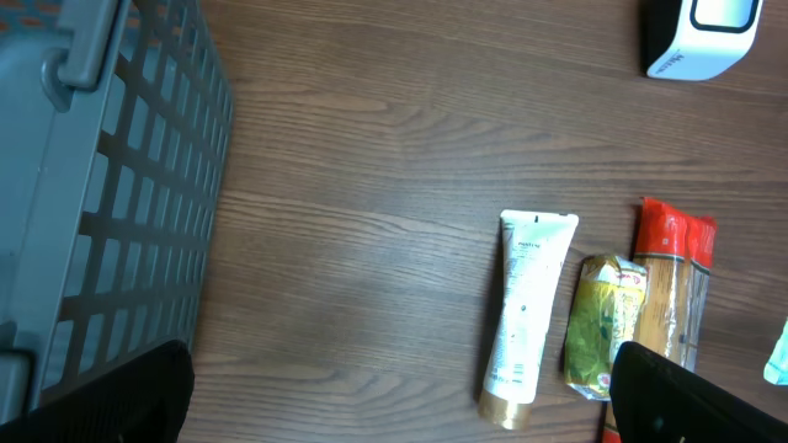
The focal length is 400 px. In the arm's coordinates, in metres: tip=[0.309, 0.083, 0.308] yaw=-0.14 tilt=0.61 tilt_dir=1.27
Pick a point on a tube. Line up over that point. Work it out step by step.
Tube: at (537, 231)
Where the gripper would land: (360, 300)
Gap right in the picture ≈ 0.172 m
Gap up in the picture ≈ 0.070 m
Picture right, in the arm's axes = (cos(yaw), sin(yaw)) = (cos(-0.14), sin(-0.14)) = (0.990, -0.140)
Picture up, in the arm's axes = (-sin(yaw), cos(yaw)) = (0.140, 0.990)
Move = gap right · picture right + gap up · picture up = 0.172 · (0.990, -0.140) + 0.070 · (0.140, 0.990) = (0.180, 0.045) m
Target = tip + move = (0.309, 0.083) + (0.180, 0.045) = (0.489, 0.128) m
Distance to move = √(0.180² + 0.045²) = 0.186 m
Already lined up (within 0.02 m)? 0.186 ≥ 0.02, so no
